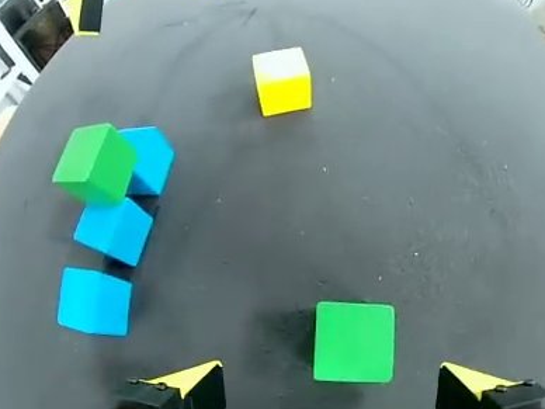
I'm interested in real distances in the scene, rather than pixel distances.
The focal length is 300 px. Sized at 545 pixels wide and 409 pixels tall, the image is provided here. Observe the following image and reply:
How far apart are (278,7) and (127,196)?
0.222 m

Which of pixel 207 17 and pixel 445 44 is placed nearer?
pixel 445 44

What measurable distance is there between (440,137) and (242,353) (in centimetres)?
17.0

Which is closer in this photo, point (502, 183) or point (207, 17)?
point (502, 183)

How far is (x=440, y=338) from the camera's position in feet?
0.374

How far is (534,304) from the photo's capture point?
110mm

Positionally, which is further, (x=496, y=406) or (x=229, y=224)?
(x=229, y=224)

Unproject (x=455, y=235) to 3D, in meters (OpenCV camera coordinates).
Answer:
(0.097, 0.014, 0.135)

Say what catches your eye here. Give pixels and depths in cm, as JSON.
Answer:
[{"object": "green cube", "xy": [96, 159], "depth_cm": 11.6}]

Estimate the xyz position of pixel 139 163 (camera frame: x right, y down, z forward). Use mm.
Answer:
(-73, -24, 149)

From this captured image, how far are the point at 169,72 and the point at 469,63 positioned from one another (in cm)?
25.1

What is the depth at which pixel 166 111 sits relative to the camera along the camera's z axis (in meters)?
0.202

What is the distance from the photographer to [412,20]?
0.735ft

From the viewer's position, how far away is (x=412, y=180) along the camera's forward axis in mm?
152

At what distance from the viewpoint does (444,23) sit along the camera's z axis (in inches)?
8.75

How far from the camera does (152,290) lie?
0.147 m

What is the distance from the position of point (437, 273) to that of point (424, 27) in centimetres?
23.3

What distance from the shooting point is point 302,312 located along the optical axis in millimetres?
131
